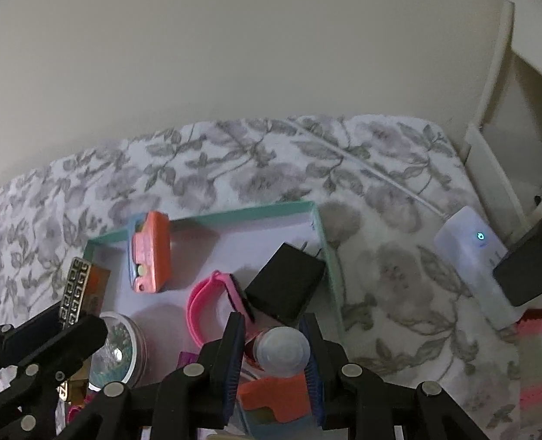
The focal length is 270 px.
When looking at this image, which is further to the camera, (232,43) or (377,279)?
(232,43)

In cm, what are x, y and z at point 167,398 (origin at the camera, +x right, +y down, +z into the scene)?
(-3.0, 5.0, 5.9)

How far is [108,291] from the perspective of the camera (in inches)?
8.74

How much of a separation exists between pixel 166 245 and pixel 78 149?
0.381 metres

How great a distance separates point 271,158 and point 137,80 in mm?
246

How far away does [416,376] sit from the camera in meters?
0.154

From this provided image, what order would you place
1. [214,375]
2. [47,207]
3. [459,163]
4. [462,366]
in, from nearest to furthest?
[214,375]
[462,366]
[459,163]
[47,207]

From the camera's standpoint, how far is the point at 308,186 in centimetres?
26.9

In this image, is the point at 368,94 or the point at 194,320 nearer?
the point at 194,320

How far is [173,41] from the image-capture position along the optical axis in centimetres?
28.5

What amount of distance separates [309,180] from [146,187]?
194mm

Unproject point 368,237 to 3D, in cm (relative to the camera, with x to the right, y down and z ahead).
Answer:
(8.8, 1.5, 22.8)

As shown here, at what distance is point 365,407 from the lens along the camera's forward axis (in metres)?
0.056

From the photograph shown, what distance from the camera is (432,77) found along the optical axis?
290 mm

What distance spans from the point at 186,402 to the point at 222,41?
370 mm

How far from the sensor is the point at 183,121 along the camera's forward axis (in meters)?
0.380

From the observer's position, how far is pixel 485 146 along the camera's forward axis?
291 millimetres

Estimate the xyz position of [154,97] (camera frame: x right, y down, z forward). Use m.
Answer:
(-0.176, -0.191, 0.350)

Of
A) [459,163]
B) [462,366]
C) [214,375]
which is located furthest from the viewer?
[459,163]

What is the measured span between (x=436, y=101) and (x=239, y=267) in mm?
369

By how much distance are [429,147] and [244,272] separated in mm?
279

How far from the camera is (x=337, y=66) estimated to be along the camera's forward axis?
0.306 m

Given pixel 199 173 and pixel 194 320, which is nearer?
pixel 194 320
